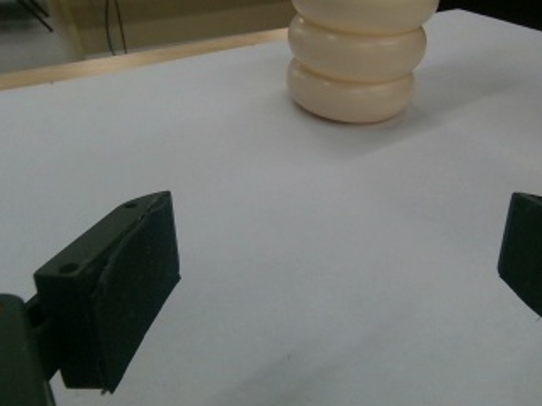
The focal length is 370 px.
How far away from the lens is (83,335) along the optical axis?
0.064m

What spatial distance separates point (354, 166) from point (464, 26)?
0.407 m

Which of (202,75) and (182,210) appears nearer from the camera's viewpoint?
(182,210)

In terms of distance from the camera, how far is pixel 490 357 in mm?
139

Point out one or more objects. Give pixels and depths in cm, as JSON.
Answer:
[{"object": "cream ribbed holder", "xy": [359, 51], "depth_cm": 24.0}]

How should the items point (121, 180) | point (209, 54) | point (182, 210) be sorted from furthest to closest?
point (209, 54), point (121, 180), point (182, 210)

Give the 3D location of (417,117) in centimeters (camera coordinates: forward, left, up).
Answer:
(29.0, -12.0, 7.0)

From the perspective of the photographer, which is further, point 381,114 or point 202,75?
point 202,75

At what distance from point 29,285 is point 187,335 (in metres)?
0.074

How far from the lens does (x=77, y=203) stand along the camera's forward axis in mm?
208

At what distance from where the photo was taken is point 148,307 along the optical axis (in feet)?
0.258

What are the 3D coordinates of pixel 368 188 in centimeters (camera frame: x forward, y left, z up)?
(22.0, -6.0, 0.9)

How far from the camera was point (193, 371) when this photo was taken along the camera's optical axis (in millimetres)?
137

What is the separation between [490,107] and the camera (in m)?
0.308

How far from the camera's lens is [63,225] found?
0.195 m

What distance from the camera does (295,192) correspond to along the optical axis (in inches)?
8.55

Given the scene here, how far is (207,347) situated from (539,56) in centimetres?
49.2

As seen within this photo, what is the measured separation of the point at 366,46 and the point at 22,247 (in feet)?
0.743
